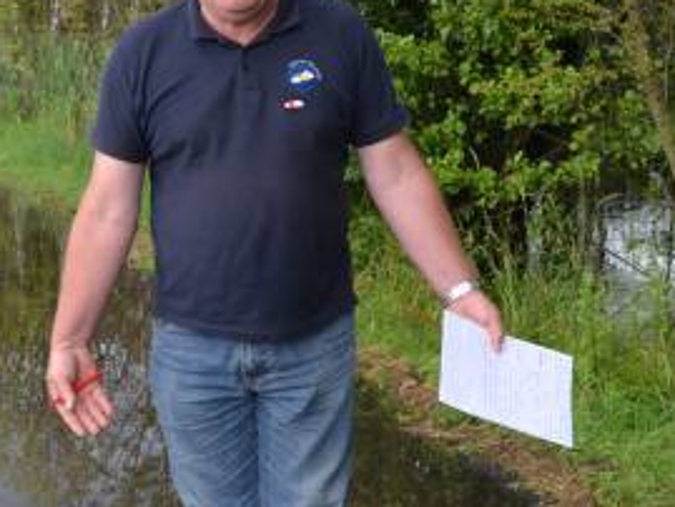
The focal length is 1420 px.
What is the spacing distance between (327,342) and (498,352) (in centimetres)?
38

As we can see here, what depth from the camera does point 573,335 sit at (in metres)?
6.86

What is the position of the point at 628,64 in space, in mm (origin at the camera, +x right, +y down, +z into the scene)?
(1363, -895, 6945)

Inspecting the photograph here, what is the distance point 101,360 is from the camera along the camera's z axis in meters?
7.74

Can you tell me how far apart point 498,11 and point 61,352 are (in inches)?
178

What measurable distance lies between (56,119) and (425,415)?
15.2m

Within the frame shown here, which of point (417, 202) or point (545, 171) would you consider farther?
point (545, 171)

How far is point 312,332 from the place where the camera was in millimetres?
3177

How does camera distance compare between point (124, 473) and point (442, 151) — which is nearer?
point (124, 473)

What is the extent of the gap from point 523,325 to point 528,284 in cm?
42

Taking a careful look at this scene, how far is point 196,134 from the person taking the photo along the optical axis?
10.0 ft

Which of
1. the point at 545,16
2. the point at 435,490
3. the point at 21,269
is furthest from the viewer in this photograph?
the point at 21,269

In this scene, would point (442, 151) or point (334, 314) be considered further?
point (442, 151)

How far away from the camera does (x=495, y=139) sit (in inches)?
334

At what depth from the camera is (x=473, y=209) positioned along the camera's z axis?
8.75 metres

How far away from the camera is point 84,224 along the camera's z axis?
322 cm

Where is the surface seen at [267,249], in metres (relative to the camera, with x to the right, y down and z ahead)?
(-0.15, -0.01, 3.09)

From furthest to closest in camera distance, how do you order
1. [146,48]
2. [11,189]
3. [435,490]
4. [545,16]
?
1. [11,189]
2. [545,16]
3. [435,490]
4. [146,48]

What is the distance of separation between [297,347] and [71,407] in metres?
0.54

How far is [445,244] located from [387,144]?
28 centimetres

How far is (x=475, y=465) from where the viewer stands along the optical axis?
585cm

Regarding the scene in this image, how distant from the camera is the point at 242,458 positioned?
10.7 feet

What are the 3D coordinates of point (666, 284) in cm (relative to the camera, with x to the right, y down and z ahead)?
(151, 15, 680)
